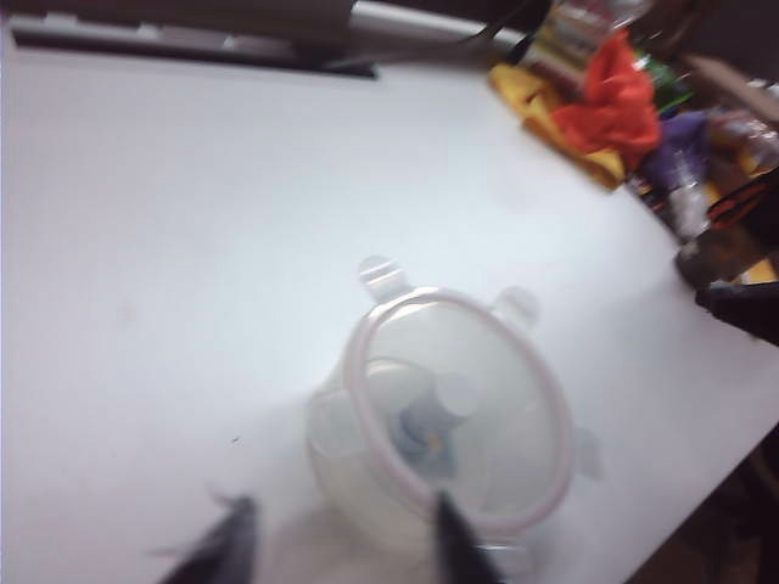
Would you say the lid is left or right of the gripper? Answer: right
Measured only along the gripper's pointing direction, how far away from the fingertips is the lid, in mm? Number only. Answer: 201
